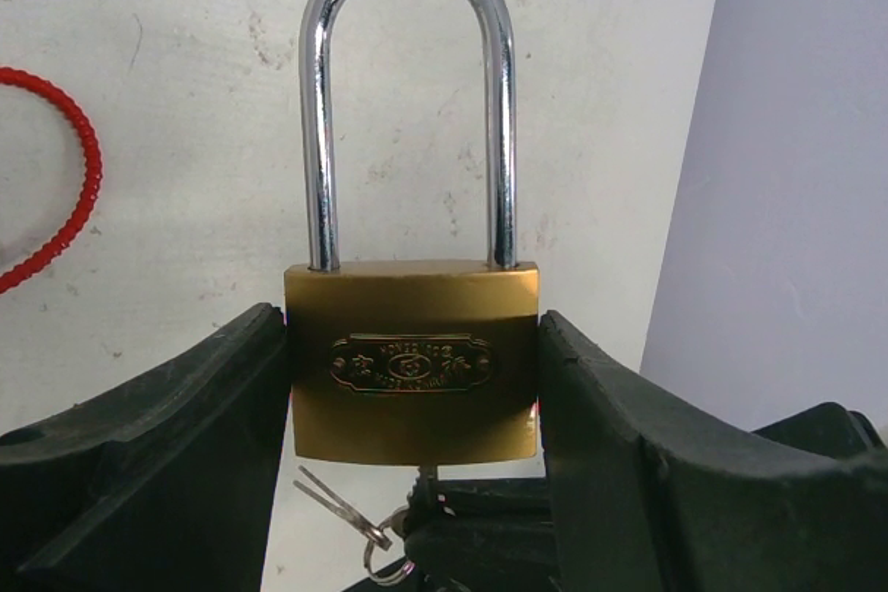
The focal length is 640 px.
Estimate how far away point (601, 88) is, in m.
0.49
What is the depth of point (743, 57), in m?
0.66
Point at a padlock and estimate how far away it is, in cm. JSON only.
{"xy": [411, 329], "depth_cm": 13.4}
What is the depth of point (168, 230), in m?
0.25
